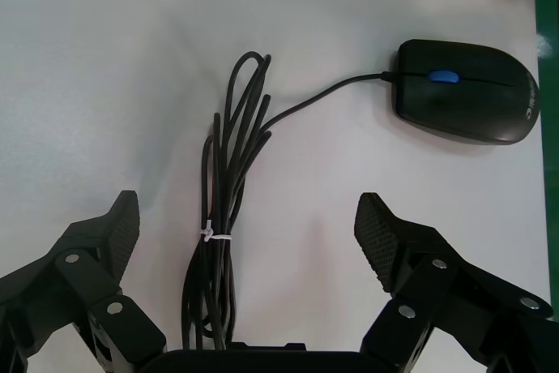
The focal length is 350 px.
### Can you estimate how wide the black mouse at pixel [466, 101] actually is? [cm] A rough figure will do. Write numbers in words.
six centimetres

